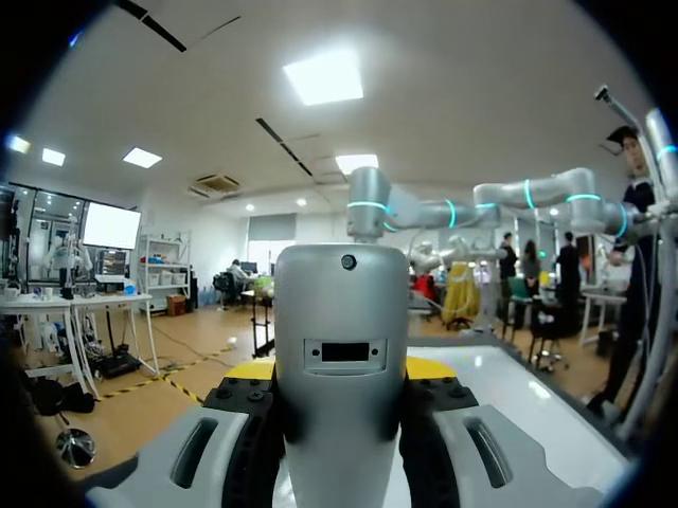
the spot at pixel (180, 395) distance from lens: 1.15 m
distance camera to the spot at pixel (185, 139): 2.05 m
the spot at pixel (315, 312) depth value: 0.07 m
